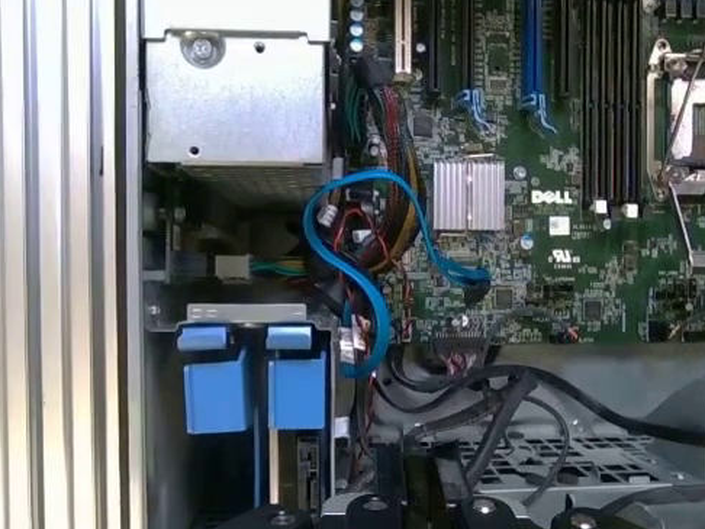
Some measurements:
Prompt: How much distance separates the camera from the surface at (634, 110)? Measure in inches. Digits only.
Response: 14.1

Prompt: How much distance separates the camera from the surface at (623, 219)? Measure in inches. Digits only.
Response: 14.1

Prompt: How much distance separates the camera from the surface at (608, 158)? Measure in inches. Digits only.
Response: 14.0

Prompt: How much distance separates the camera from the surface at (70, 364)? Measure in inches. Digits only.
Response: 13.8

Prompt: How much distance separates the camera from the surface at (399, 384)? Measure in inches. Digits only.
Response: 14.0

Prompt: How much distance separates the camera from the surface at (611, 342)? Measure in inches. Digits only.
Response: 14.1

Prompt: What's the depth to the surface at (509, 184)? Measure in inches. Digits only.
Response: 14.0

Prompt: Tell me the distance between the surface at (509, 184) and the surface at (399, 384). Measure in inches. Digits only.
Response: 5.6

